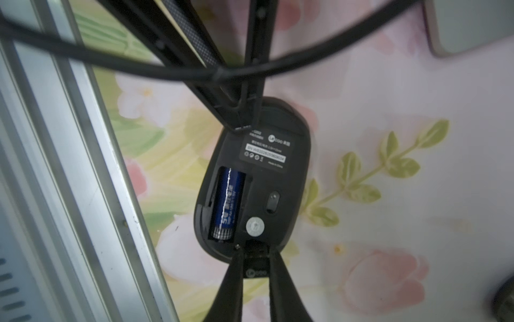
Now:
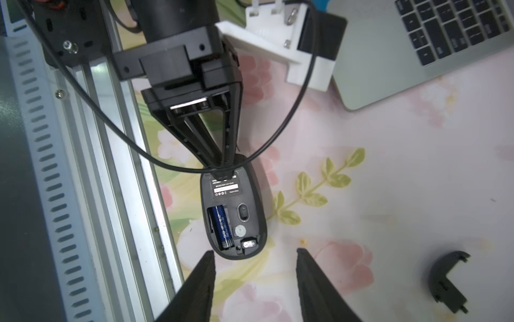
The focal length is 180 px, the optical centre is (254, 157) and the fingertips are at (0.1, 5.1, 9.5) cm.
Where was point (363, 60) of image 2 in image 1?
out of view
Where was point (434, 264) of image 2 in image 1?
[504, 284]
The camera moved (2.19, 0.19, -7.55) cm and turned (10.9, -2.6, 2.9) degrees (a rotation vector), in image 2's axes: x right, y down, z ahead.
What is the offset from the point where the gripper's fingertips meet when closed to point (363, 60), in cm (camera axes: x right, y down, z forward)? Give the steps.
Match in image 1: out of view, so can't triangulate
Depth ~ 19.8 cm
Right of the camera ~ 12.0 cm
Down from the camera ~ -9.9 cm
Offset = (right, down, depth) - fingertips = (12.0, -9.9, 19.8) - (0.1, 5.1, 9.5) = (11.9, -15.0, 10.3) cm
Between the fingers? no
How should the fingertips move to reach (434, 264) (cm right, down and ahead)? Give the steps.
Match in image 1: (504, 284)
Lens distortion: small
Without the rotation = (504, 284) rotated by (-10.9, 2.6, -2.9) degrees = (588, 340)
Disparity in x = 588 - 434 = 154 px
Pixels from centre = 588 - 254 = 334 px
Depth = (focal length * move right - pixels from centre * move ahead) / disparity = (180 * 2.19 - 334 * (-7.55)) / 154 = (394.2 - (-2521.7)) / 154 = 2915.9 / 154 = 18.9 cm
Right of the camera ~ 19.0 cm
Down from the camera ~ 10.5 cm
Offset = (right, down, depth) - fingertips = (19.0, 10.5, 18.9) - (0.1, 5.1, 9.5) = (18.9, 5.4, 9.4) cm
Between the fingers? no
